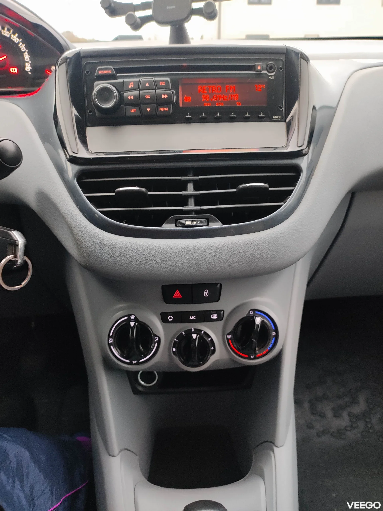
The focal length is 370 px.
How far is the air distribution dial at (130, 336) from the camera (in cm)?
39.6
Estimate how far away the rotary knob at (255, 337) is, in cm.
39.9
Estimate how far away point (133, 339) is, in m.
0.385
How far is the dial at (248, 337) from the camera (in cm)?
39.9
